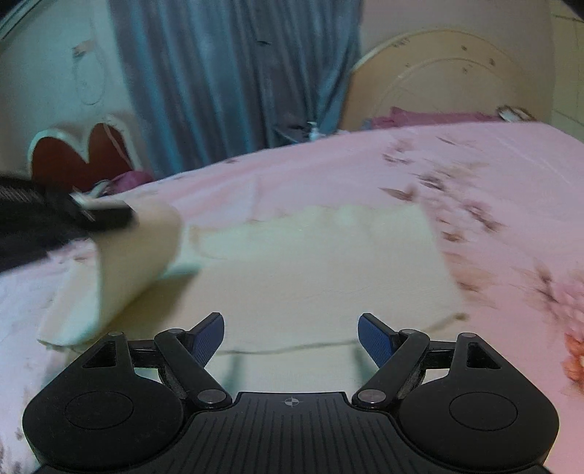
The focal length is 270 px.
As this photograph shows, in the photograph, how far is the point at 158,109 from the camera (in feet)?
4.077

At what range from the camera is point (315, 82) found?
1279 mm

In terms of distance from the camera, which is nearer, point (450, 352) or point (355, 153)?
point (450, 352)

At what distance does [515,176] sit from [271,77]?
1.302 meters

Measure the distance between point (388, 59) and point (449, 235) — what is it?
1474mm

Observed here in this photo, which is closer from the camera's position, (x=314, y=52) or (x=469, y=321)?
(x=469, y=321)

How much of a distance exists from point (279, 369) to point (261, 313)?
5.3 cm

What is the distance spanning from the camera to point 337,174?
0.386 metres

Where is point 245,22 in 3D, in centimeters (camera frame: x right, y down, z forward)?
(-22.6, -116.3, 100.2)

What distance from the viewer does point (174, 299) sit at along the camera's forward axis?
245 millimetres

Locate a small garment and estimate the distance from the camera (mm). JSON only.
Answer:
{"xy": [310, 263], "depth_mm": 250}

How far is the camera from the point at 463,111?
1364mm

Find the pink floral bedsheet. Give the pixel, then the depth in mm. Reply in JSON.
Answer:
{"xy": [475, 164], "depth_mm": 355}

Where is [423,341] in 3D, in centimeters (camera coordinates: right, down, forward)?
(4.6, 3.1, 8.3)

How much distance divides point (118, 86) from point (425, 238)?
1760 millimetres

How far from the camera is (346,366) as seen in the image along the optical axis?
0.550ft

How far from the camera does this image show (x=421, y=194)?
323 mm

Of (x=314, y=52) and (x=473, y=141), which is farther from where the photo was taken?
(x=314, y=52)

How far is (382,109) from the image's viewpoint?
1.383m
